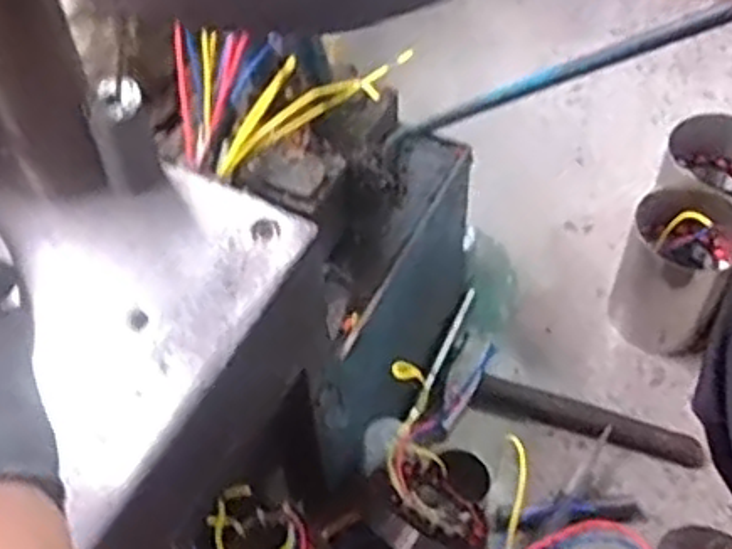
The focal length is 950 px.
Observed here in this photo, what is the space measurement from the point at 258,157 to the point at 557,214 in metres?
0.538

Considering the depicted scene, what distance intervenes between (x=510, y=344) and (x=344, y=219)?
308 mm

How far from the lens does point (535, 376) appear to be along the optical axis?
1.065 metres

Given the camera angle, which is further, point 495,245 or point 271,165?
point 495,245

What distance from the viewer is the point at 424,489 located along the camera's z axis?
0.868 metres

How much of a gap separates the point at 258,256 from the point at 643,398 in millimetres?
595

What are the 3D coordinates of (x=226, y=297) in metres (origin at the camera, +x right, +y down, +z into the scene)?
(-0.089, 0.014, 0.608)

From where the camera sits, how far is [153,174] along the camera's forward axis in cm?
66.1

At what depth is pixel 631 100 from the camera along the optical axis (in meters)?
1.315

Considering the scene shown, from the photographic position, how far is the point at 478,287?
1.126 meters

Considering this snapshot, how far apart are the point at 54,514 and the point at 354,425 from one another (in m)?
0.503

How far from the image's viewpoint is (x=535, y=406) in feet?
3.365

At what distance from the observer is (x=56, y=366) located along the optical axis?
0.584 metres

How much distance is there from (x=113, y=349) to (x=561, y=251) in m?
0.710

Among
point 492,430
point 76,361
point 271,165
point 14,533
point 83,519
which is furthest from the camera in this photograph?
point 492,430

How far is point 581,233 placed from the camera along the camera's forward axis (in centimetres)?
119.8

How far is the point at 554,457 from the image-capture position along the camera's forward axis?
101.6 centimetres

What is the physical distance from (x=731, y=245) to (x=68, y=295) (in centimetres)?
73.0

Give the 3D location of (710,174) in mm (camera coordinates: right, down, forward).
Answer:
(415, -120, 1139)

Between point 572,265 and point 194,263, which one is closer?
point 194,263

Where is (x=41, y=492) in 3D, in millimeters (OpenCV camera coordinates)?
(-128, 86, 376)

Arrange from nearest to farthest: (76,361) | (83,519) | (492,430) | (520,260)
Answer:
(83,519) → (76,361) → (492,430) → (520,260)

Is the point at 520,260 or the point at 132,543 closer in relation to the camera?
the point at 132,543
